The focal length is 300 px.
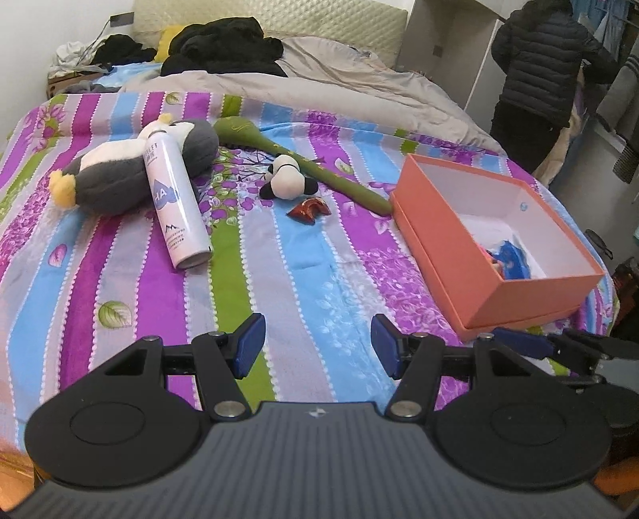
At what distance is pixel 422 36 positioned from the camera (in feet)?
5.59

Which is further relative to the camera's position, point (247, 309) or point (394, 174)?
point (394, 174)

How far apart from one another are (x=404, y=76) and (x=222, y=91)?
0.93 m

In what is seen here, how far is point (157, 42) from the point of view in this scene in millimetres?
1348

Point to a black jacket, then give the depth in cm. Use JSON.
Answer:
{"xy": [547, 80], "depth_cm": 77.8}

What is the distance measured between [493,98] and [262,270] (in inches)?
87.16

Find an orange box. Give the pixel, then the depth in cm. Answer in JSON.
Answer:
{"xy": [459, 255], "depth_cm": 37.1}

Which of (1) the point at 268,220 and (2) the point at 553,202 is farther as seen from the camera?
(2) the point at 553,202

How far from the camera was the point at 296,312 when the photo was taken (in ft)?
1.23

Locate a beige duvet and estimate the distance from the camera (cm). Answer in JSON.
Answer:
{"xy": [319, 88], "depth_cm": 78.8}

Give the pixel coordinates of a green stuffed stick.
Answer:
(303, 163)

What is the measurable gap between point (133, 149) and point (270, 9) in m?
1.67

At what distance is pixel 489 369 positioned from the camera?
6.8 cm

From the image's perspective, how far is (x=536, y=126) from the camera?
951 millimetres

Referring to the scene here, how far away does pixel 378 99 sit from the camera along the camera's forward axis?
83.8 cm

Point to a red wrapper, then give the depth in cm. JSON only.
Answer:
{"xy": [309, 209], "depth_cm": 50.1}

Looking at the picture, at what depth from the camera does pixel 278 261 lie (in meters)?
0.43

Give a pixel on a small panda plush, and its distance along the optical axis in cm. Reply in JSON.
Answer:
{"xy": [285, 181], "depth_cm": 50.1}

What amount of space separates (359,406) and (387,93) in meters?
1.18

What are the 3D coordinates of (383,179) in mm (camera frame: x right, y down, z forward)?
(149, -168, 666)

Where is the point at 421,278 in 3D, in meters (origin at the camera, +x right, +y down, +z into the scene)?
(0.156, 0.041, 0.438)

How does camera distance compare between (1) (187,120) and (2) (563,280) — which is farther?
(1) (187,120)

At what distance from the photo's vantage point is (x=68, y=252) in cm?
34.6
